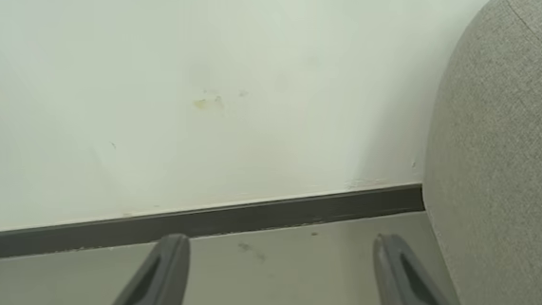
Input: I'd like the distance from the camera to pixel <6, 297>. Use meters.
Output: 0.634 meters.
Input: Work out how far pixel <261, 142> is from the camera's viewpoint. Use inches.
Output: 22.4 inches.
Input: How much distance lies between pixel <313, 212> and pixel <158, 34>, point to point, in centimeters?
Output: 29.1 centimeters.
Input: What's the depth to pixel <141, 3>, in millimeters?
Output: 479 millimeters.
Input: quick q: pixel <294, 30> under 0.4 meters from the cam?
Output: No.
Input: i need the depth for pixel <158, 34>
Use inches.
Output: 19.5 inches.
